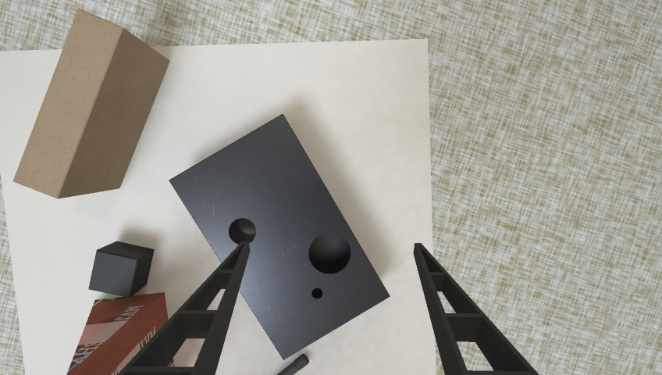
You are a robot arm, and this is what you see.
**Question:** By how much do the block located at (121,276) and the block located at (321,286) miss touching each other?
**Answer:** 6.2 centimeters

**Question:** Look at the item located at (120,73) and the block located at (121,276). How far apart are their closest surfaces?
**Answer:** 5.1 centimeters

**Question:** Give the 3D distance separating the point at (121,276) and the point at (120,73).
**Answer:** 17.0 centimeters

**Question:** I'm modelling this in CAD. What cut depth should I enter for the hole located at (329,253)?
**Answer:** 2.9 centimeters

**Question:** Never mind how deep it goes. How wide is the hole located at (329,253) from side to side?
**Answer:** 3.7 centimeters

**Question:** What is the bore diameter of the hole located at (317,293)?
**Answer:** 1.0 centimeters

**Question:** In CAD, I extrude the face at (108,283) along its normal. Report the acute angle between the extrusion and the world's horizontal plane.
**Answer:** 90°

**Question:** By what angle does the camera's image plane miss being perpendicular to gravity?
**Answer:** 6°

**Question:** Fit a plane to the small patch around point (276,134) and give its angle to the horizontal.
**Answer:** 0°

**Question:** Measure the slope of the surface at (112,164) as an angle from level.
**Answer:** 90°

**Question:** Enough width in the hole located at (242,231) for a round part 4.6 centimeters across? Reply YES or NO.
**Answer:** NO

